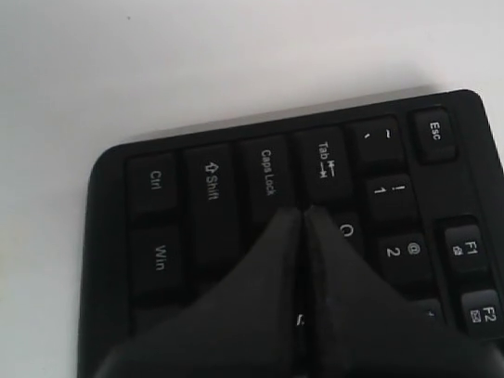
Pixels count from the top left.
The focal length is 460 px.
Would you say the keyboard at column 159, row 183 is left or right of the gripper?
left

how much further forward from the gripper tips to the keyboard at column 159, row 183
~3.7 cm

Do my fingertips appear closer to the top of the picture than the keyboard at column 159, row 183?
no

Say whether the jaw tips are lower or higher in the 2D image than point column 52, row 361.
higher

